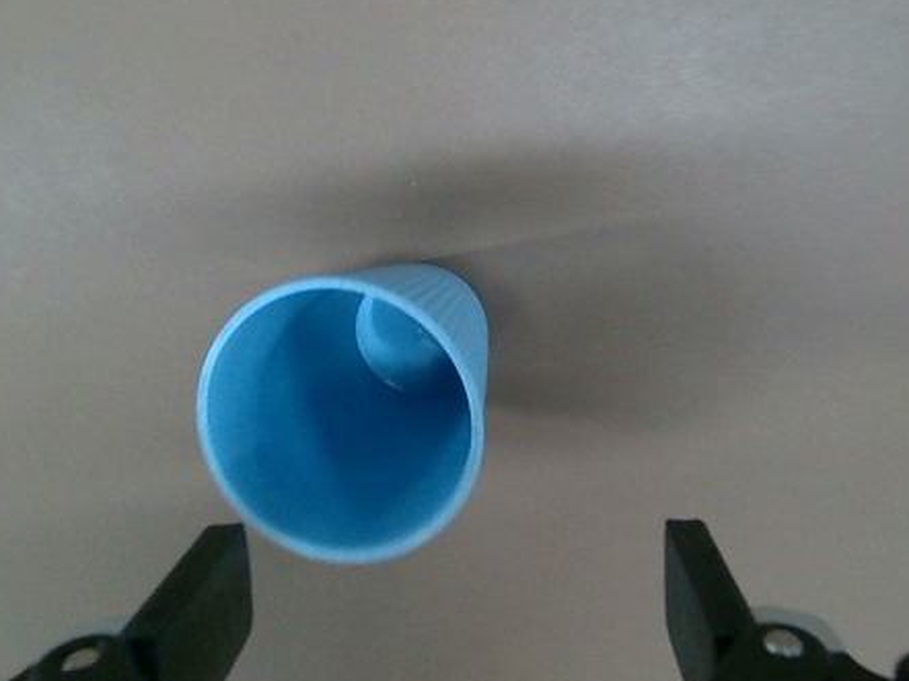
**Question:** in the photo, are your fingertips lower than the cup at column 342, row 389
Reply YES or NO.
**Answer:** YES

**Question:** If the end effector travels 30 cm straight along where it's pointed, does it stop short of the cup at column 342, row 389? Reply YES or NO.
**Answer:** NO

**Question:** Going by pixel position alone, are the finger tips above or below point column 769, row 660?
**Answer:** above

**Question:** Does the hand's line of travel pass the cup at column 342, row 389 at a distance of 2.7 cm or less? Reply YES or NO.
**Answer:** NO

